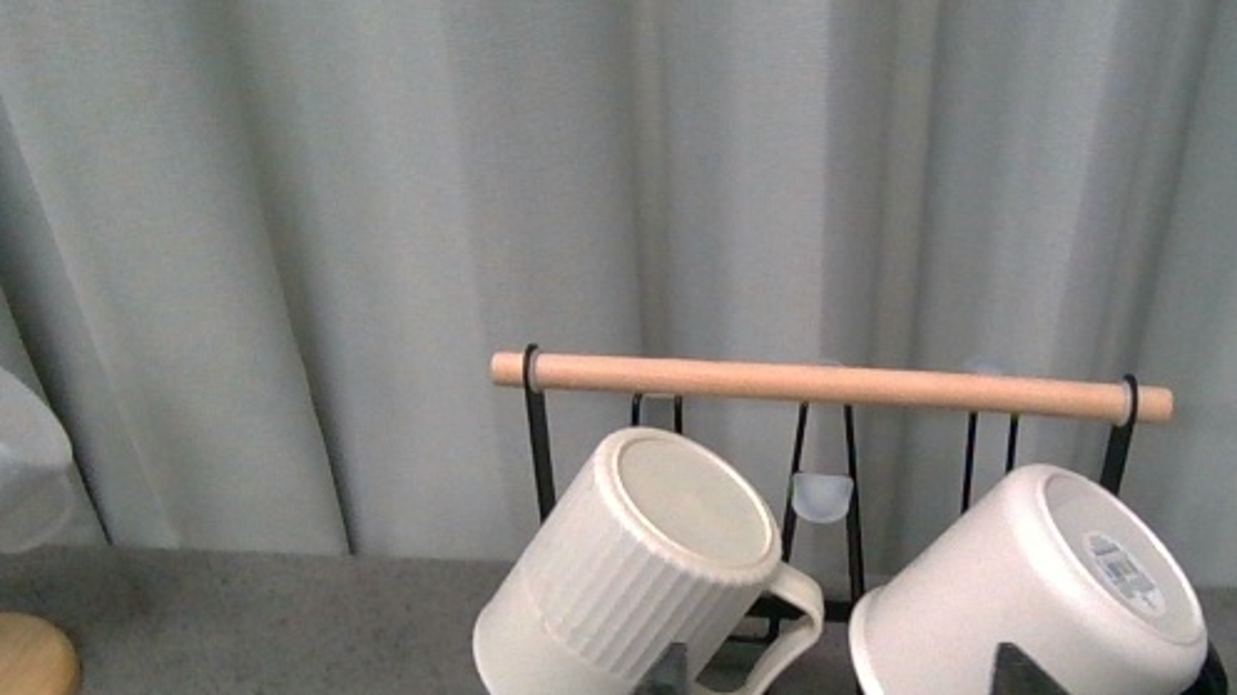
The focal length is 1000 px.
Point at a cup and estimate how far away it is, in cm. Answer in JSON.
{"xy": [653, 551], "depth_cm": 31.3}
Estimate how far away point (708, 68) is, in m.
0.427
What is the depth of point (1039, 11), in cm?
41.3
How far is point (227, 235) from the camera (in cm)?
45.7
